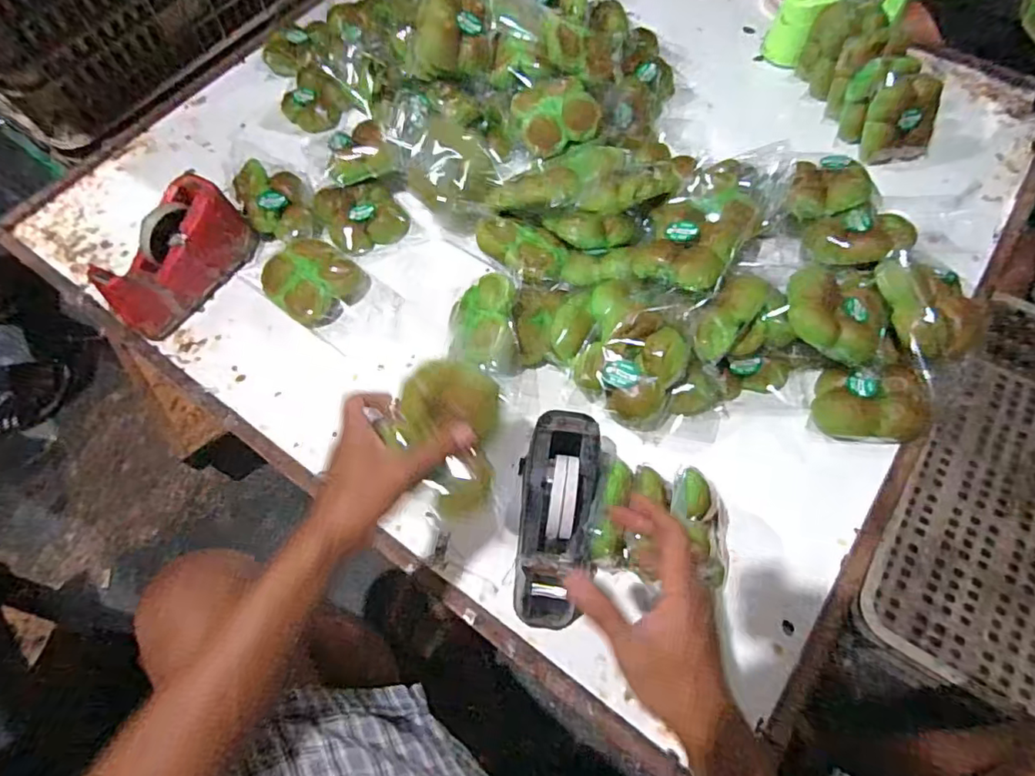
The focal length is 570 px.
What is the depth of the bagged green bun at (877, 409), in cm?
67.5
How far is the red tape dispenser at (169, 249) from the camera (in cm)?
74.9
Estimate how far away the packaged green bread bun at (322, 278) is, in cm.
76.5
